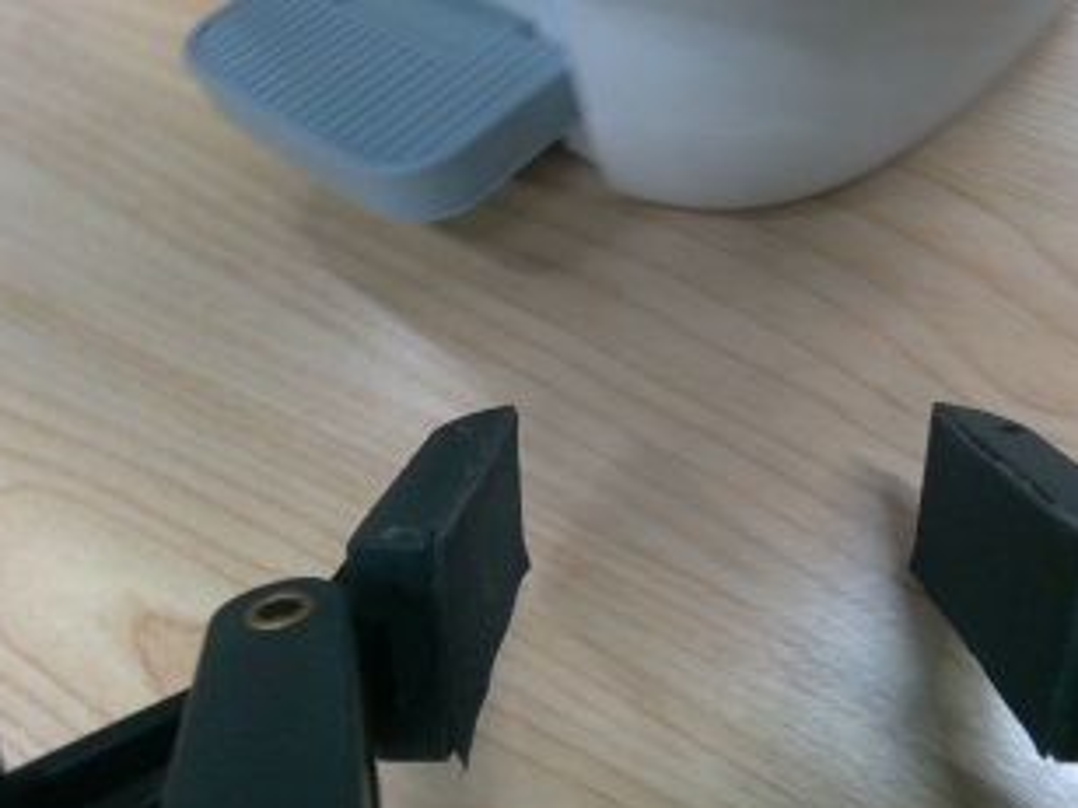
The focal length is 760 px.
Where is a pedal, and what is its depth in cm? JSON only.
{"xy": [379, 96], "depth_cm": 11.8}
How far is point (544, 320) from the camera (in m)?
0.133
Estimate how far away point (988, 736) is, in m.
0.095
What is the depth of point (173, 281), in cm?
14.6
